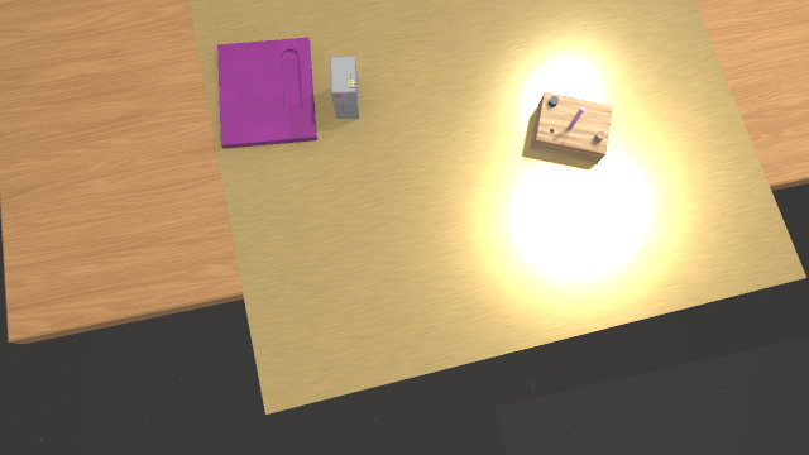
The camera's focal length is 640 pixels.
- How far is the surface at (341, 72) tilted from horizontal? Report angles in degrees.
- About 0°
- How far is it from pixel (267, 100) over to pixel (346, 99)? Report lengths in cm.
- About 9 cm
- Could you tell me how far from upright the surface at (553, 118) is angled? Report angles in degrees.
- About 90°
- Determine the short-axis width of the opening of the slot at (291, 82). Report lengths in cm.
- About 2 cm
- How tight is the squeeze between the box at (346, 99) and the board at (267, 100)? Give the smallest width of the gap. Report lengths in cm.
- About 2 cm
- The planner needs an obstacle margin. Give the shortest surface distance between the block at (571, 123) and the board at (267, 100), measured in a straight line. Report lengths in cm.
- About 21 cm
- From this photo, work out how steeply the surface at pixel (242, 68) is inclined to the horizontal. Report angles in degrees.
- About 0°
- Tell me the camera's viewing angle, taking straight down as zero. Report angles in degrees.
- About 15°
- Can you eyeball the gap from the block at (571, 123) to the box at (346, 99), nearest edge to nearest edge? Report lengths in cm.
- About 17 cm
